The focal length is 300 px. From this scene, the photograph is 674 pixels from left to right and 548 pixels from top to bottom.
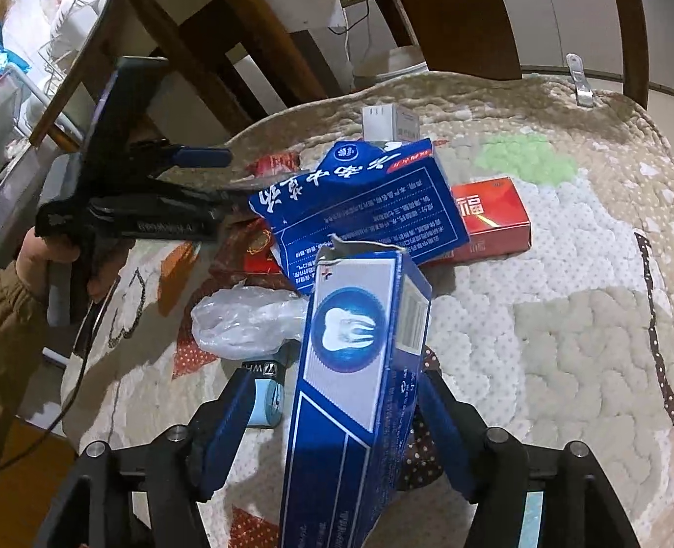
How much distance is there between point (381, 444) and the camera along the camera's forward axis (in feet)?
0.28

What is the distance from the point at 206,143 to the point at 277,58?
0.563ft

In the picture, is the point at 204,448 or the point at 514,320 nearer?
the point at 204,448

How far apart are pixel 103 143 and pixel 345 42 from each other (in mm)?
1458

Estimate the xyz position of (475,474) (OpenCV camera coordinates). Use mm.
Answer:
(35, 50, 58)

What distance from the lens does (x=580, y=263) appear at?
132 millimetres

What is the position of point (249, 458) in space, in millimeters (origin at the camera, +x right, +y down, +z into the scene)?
(-53, 110, 151)

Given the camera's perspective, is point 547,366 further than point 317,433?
Yes

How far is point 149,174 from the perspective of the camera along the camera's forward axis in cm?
19.3

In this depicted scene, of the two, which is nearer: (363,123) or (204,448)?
(204,448)

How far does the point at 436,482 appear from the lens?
4.15 inches

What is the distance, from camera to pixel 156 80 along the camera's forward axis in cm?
11.1

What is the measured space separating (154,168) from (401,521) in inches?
10.94

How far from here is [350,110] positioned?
0.29m

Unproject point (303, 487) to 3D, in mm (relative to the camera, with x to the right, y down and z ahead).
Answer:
(-11, 69, 80)

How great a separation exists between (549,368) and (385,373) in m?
0.09

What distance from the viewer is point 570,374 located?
0.11 metres

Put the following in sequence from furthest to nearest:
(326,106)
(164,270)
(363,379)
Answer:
(164,270), (326,106), (363,379)

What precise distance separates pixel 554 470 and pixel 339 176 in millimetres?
146

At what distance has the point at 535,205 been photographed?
0.547 ft

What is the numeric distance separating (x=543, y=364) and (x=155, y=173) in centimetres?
28.7

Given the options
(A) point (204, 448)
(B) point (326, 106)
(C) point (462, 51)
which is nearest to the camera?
(A) point (204, 448)

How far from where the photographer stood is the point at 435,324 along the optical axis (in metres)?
0.16
